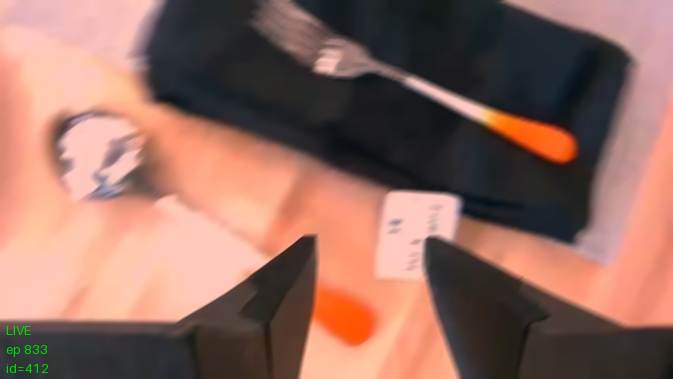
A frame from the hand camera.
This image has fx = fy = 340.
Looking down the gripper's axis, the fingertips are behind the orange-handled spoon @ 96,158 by 78 millimeters.
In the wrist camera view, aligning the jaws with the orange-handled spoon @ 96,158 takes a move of 140 millimeters to the left and 11 millimeters up.
